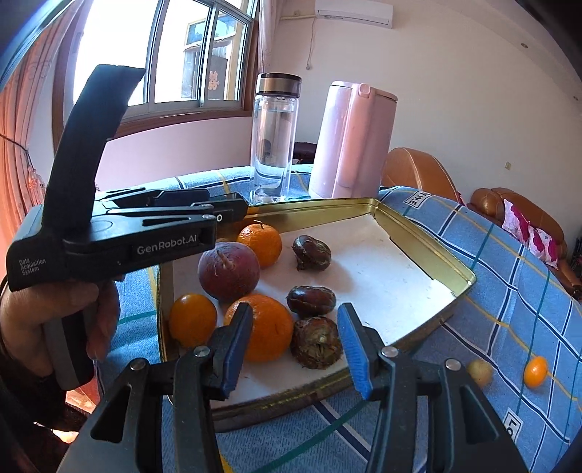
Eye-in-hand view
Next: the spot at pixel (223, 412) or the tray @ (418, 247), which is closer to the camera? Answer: The spot at pixel (223, 412).
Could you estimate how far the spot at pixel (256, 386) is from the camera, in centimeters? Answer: 12.8 centimeters.
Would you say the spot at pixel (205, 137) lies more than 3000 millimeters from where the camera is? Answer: No.
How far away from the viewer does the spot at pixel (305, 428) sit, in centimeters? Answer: 11.2 centimeters.
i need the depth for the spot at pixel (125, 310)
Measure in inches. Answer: 6.3 inches.
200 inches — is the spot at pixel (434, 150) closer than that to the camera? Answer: Yes.
